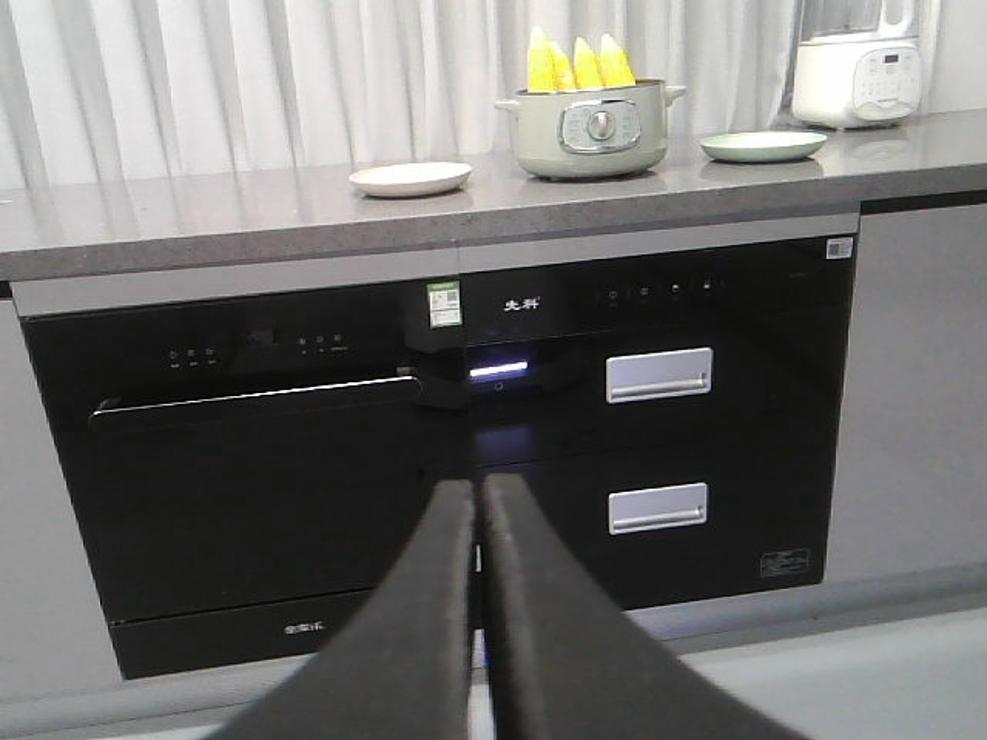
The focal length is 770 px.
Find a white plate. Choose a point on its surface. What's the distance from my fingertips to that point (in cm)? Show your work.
Where the fingertips would meet: at (477, 532), depth ≈ 12.0 cm
White plate: at (392, 185), depth ≈ 114.2 cm
Ahead = object depth - fingertip depth = 114.2 - 12.0 = 102.2 cm
Right of the fingertips ≈ -12.3 cm
Down from the fingertips ≈ -25.8 cm
Total distance = √(ahead² + right² + down²) = √(102.2² + (-12.3)² + (-25.8)²) = 106.1 cm
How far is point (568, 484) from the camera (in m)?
1.225
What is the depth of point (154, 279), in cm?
102.8
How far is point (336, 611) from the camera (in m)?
1.253
